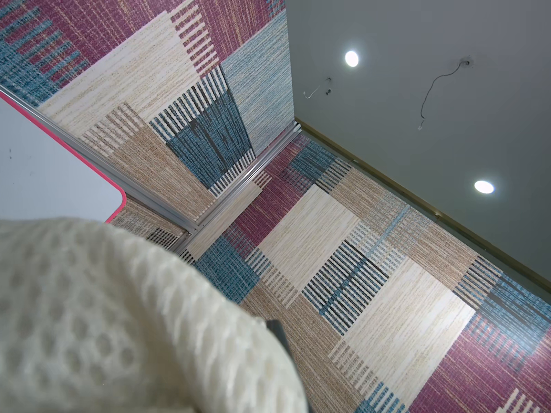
Input: Quick one: point <100, 107> nearer the lens than point <338, 222>?
Output: yes
Input: How far off is point <164, 17> from whoever took this picture?
Output: about 38.7 cm
Input: Please tell me the depth of point <361, 334> as seen from the camera.
Output: about 66.8 cm
Input: Find how much deeper point <123, 77> is than point <42, 54> in this image.
Output: about 9.0 cm
Input: Tell me the distance from the viewpoint to point <113, 83>.
Output: about 39.6 cm
